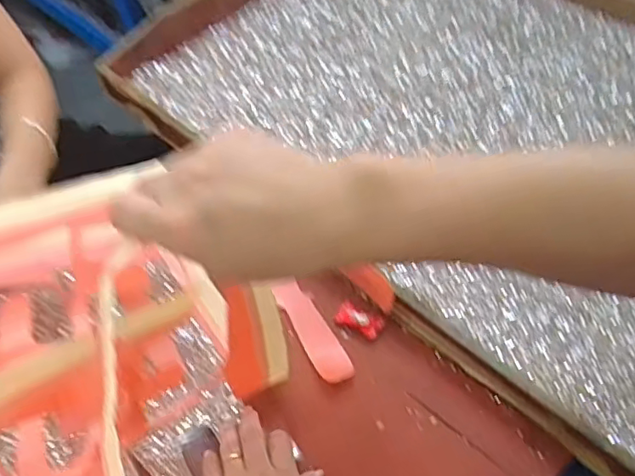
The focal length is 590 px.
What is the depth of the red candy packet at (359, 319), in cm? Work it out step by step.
Edges: (337, 309), (383, 330)
True size ≈ 5.4 cm
Size in pixels = √((383 - 337)² + (330 - 309)²) = 51 px
Distance = focal length × true size / size in pixels = 590 × 5.4 / 51 = 62.5 cm
